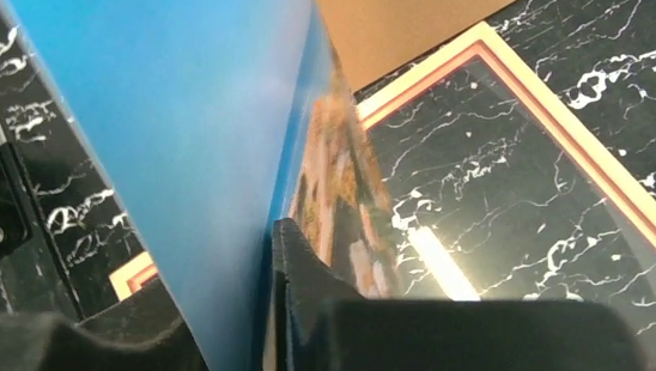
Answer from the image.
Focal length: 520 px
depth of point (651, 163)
~45.9 cm
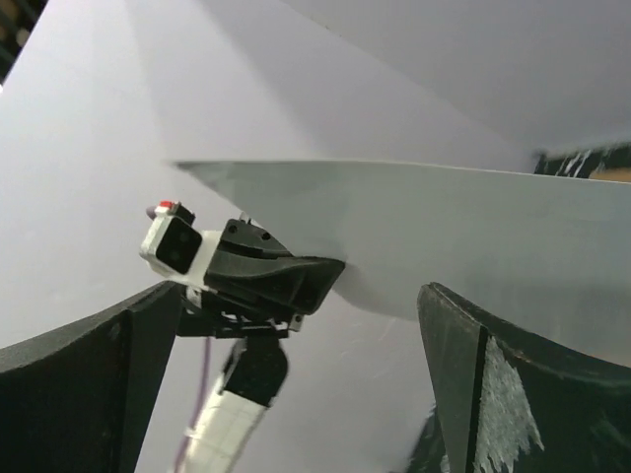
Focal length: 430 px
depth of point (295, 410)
~81.6 cm
